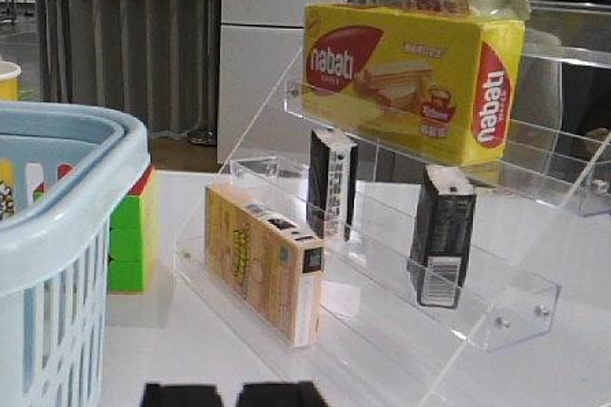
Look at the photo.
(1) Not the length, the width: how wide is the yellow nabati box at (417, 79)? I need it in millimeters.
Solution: Approximately 91 mm.
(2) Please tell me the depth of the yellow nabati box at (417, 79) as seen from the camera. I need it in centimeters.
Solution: Approximately 46.1 cm.
